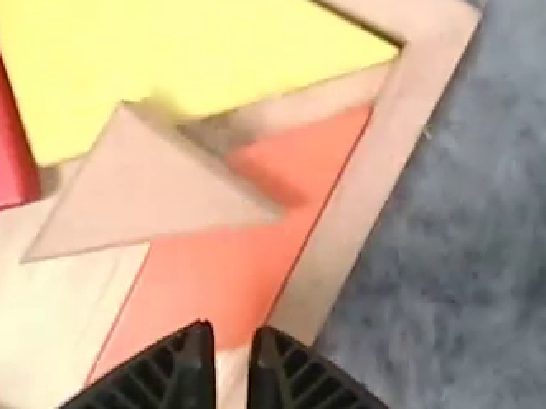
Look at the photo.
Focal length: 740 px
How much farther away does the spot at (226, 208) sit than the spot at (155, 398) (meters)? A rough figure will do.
0.03 m
